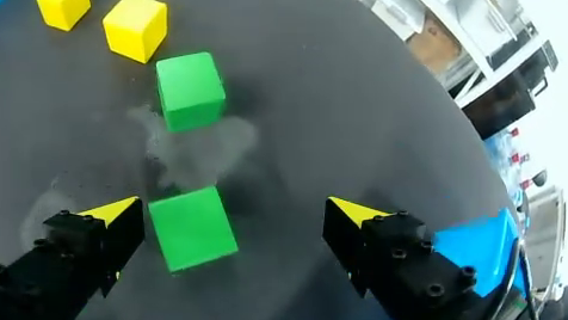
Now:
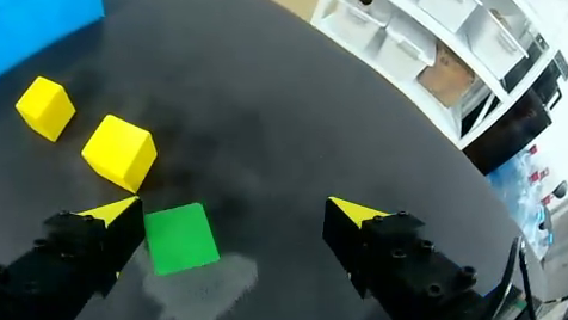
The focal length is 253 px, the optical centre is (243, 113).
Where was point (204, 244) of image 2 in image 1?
[212, 85]
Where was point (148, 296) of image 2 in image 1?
[149, 157]
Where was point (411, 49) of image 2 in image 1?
[400, 14]
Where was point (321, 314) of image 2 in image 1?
[319, 188]
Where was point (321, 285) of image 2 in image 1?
[317, 157]
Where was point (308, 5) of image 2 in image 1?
out of view
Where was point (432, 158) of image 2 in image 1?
[412, 76]
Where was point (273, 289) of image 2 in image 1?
[272, 154]
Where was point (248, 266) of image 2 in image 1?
[248, 129]
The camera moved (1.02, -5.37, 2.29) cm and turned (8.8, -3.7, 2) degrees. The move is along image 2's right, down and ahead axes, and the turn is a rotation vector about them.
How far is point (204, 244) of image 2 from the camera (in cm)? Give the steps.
In image 1: (212, 85)
Lens distortion: too large to triangulate
Depth ≈ 10.3 cm
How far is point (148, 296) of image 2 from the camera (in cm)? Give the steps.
In image 1: (149, 157)
Lens distortion: too large to triangulate
Depth ≈ 10.2 cm
